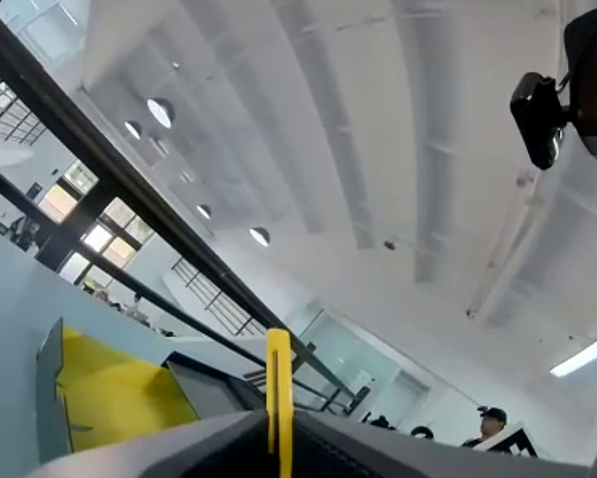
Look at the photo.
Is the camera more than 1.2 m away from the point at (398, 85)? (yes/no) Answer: Yes
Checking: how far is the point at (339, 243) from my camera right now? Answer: Roughly 6.07 m.
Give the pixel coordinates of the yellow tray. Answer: (122, 390)
